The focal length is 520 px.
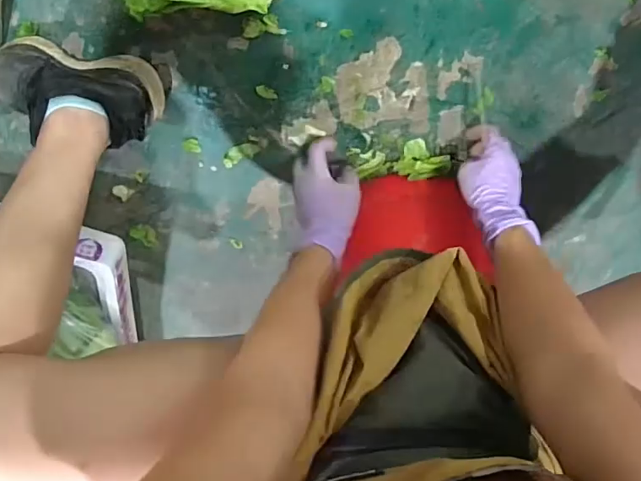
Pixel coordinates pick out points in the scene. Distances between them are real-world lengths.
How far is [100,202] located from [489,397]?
1.951 ft

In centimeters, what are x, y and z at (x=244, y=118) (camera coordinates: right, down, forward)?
(-9.2, -14.3, 60.0)

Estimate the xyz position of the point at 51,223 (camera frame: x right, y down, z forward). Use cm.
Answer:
(-23.4, -0.8, 40.7)

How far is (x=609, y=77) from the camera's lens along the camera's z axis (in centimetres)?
51.7

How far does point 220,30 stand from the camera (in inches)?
20.69

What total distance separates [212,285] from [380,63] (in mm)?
441

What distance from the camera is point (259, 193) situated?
68.0 centimetres

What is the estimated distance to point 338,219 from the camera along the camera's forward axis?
0.543 meters

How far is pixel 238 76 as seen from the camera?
56.2 centimetres

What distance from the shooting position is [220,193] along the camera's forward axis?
2.235 ft

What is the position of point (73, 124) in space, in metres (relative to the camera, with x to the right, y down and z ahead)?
(-0.254, -0.111, 0.475)

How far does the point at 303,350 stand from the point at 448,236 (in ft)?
0.825

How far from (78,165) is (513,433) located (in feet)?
1.500

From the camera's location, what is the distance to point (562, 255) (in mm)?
718

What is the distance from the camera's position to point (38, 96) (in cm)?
47.5

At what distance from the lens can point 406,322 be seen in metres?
0.426

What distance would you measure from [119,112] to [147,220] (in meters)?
0.255
